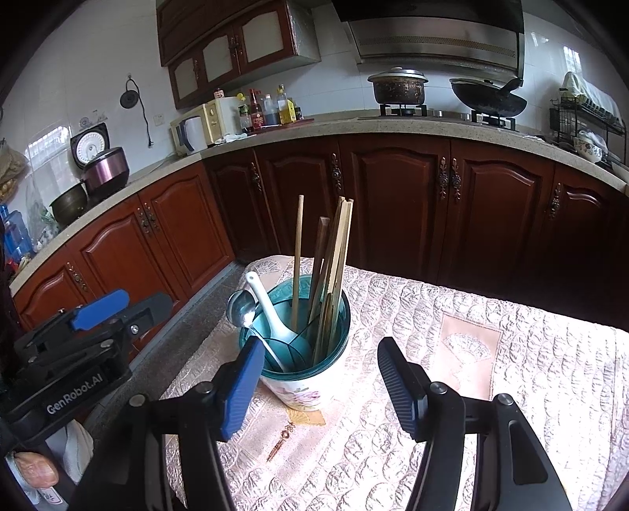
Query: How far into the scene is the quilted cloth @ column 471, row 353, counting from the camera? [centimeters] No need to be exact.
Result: 29
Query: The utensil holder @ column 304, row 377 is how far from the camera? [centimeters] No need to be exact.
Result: 21
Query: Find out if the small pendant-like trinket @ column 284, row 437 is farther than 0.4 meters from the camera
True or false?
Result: false
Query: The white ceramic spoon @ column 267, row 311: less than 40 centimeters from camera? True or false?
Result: true
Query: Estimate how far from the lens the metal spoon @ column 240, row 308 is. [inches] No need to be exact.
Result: 10
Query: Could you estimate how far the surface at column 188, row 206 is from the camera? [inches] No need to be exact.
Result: 44
